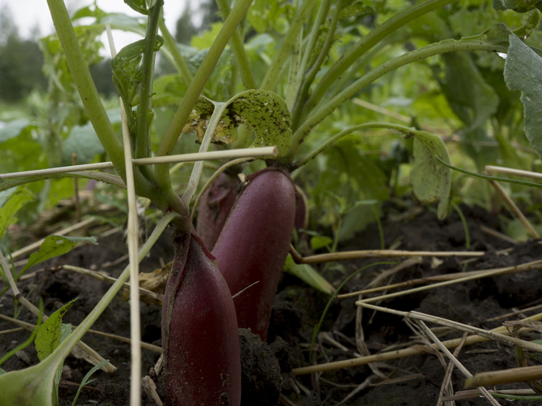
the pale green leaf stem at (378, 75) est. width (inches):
0.2
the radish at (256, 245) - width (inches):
1.2
